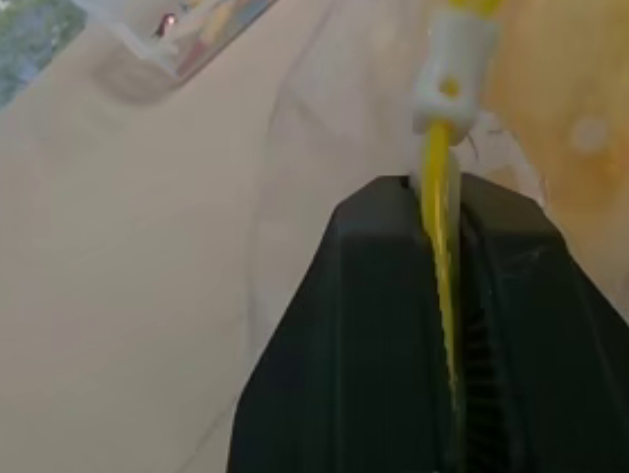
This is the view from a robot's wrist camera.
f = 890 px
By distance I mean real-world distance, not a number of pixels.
> How far is the spot at pixel (578,309) from the spot at pixel (436,325)? Round it.
1 cm.
> Range to the spot at pixel (445,102)? Round it.
8 cm.
> Kindly provide the distance between the spot at pixel (562,248) and the spot at pixel (445,102). Round it.
2 cm.
